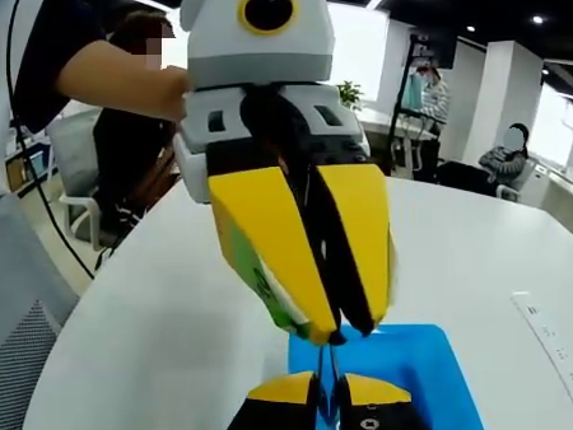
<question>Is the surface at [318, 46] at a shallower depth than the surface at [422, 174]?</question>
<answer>Yes</answer>
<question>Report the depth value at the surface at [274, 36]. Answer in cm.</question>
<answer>11.2 centimeters</answer>
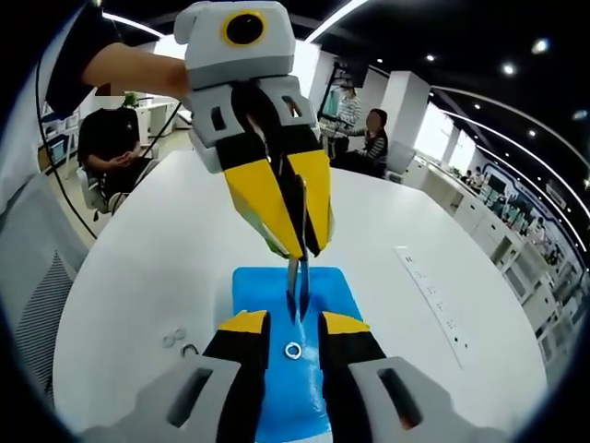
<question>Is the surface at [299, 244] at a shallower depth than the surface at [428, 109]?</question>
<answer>Yes</answer>
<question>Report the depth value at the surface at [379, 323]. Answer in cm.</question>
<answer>22.3 centimeters</answer>
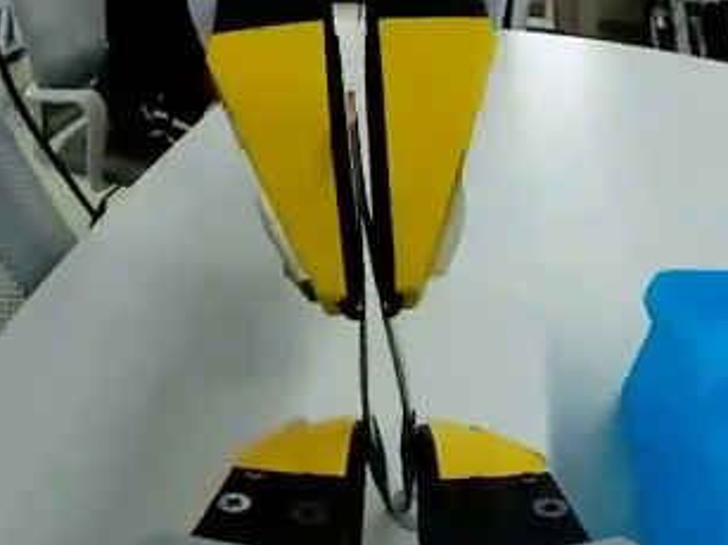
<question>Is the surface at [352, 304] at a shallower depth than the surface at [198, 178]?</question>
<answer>Yes</answer>
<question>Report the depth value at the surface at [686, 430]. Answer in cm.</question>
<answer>10.6 centimeters</answer>
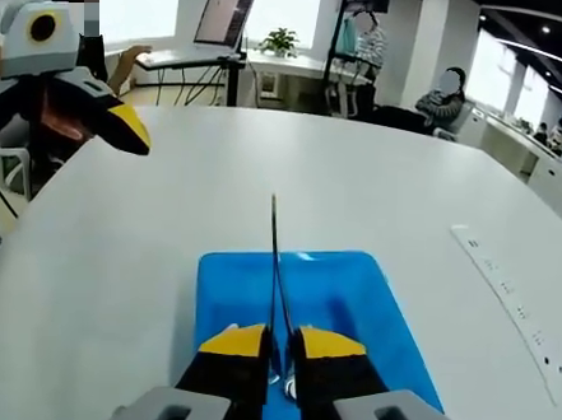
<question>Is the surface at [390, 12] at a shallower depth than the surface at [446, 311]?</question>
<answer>No</answer>
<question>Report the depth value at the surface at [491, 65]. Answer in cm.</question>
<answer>332.9 centimeters</answer>
